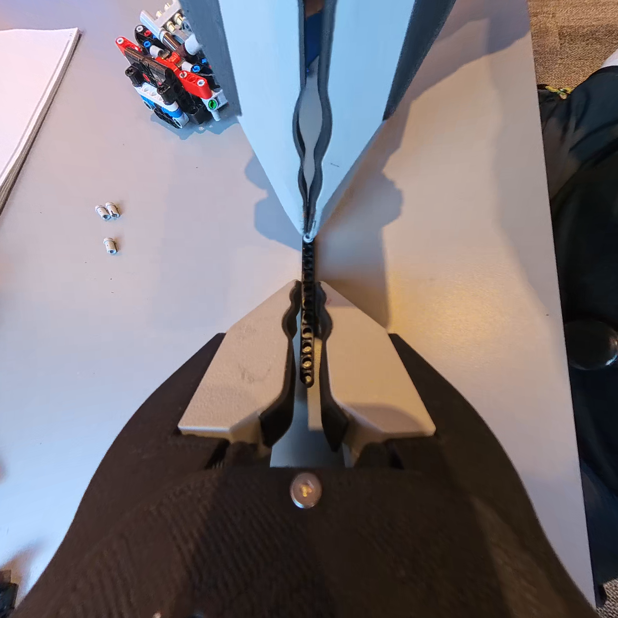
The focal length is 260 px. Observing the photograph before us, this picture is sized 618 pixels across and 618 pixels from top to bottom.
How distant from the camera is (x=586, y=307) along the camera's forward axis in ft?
0.55

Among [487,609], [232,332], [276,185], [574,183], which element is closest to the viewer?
[487,609]

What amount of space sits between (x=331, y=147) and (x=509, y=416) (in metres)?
0.15

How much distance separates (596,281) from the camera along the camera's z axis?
16.4 cm

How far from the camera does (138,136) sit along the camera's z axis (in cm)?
19.6

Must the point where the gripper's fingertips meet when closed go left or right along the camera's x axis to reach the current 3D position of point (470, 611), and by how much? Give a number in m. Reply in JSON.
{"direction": "right", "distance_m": 0.023}

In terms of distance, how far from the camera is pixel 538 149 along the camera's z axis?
16.1 centimetres

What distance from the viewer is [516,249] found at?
148 millimetres

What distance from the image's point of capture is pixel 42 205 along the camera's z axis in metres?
0.19

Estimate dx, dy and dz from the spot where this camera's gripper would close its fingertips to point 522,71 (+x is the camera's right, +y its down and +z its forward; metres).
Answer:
(0.145, -0.146, 0.024)

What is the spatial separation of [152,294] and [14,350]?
9.3 centimetres

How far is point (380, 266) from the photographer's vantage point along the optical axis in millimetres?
154

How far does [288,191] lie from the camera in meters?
0.12

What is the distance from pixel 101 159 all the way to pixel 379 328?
238mm

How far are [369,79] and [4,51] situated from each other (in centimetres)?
35.5

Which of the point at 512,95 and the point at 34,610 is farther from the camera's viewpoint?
the point at 512,95

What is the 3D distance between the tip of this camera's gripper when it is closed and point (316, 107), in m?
0.13

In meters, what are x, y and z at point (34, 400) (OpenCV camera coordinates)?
(-0.163, 0.054, 0.154)

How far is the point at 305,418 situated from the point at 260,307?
2.68 inches

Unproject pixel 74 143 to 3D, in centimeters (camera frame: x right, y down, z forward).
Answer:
(-18.1, -12.8, 20.0)

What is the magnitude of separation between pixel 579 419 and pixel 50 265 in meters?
0.38

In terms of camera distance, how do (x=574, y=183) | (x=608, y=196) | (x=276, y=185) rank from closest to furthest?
(x=276, y=185), (x=608, y=196), (x=574, y=183)

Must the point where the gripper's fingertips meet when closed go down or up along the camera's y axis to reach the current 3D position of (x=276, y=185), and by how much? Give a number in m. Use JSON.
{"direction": "up", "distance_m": 0.045}

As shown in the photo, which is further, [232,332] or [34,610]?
[232,332]

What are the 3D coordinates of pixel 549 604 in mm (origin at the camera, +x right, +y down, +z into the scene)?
(36, 44, 39)

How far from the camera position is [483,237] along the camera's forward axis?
0.15 m

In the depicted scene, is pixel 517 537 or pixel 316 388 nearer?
pixel 517 537
